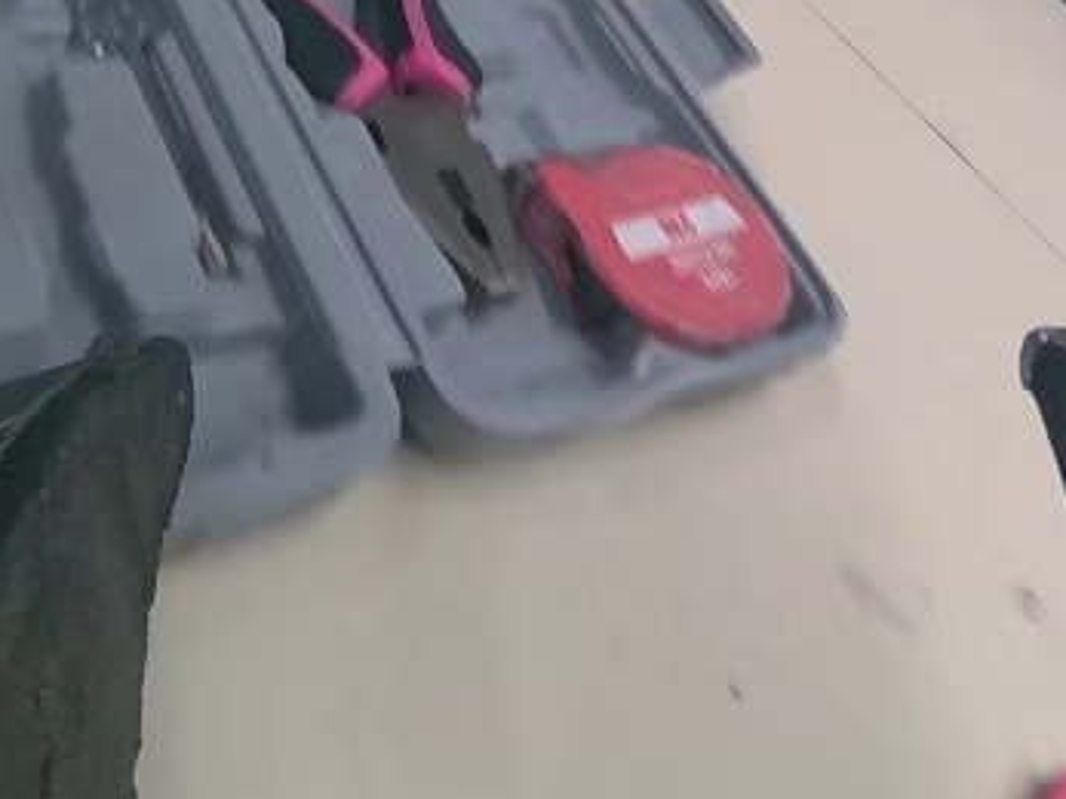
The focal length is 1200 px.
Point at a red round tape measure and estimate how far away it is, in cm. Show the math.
Position in the image: (649, 235)
Opposite edges: (539, 250), (784, 250)
Span in pixels = 784 - 539 = 245 px
True span: about 6.1 cm
Depth = focal length * true span / span in pixels = 1200 * 6.1 / 245 = 29.9 cm
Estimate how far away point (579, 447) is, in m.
0.256
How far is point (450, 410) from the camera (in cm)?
22.6
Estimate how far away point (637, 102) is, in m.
0.322
